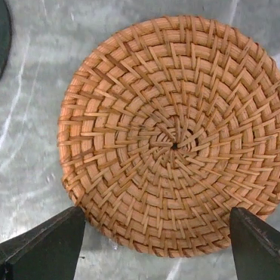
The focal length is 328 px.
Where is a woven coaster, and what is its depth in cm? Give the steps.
Position in the image: (179, 133)
Opposite edges: (178, 16), (178, 256)
Size in pixels = 256 − 16 = 240 px
Physical size ≈ 10.4 cm
Depth = focal length × physical size ÷ size in pixels = 328 × 10.4 ÷ 240 = 14.2 cm
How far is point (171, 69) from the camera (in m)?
0.136
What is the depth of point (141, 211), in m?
0.149
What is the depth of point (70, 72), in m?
0.141
